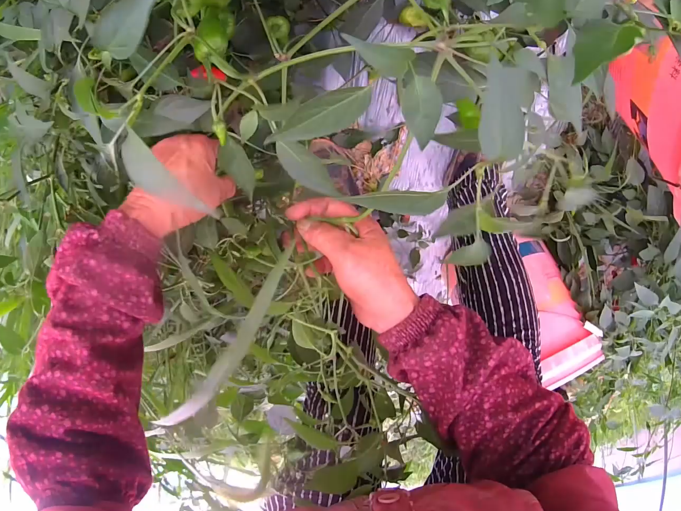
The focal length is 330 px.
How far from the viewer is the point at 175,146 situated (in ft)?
0.782

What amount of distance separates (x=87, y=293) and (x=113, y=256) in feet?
0.115

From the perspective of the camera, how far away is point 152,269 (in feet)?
0.731

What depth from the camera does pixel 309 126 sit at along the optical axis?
0.455 feet

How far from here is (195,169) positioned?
24.0cm

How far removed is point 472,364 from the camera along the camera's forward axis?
9.06 inches

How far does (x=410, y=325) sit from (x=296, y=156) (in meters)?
0.149

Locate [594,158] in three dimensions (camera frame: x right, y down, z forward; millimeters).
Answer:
(557, -201, 523)

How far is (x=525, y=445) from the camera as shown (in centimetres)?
20.0

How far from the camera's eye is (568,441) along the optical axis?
18.3 centimetres

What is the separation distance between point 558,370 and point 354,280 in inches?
18.33

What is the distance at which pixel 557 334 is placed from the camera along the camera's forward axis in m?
0.509

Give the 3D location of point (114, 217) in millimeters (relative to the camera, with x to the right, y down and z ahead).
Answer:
(-167, -27, 199)

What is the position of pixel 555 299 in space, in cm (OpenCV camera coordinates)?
(41.6, 8.7, 52.5)

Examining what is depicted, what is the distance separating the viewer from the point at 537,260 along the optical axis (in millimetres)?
588
